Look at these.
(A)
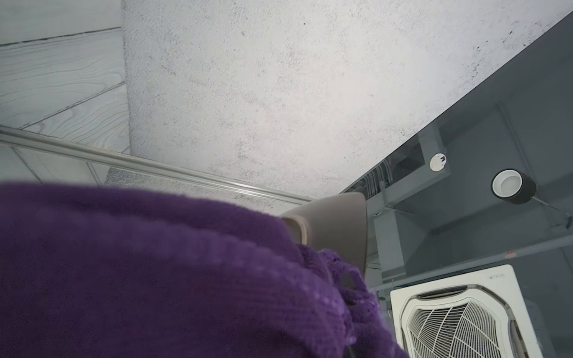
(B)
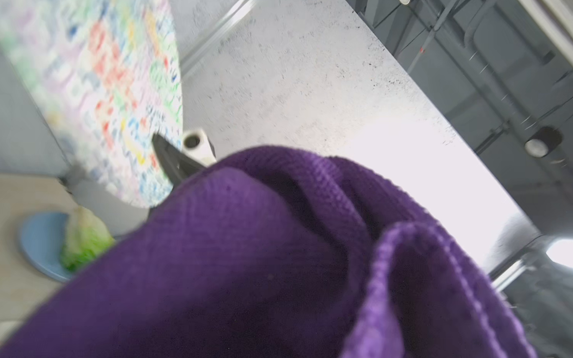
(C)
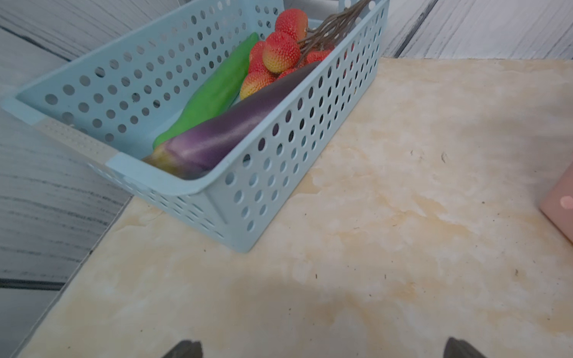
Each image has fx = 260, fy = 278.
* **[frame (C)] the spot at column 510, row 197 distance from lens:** 18 cm
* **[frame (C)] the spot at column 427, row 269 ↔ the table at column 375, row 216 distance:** 5 cm
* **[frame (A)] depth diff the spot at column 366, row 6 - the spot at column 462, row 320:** -79 cm
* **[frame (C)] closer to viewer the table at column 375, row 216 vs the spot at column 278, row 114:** The spot at column 278, row 114
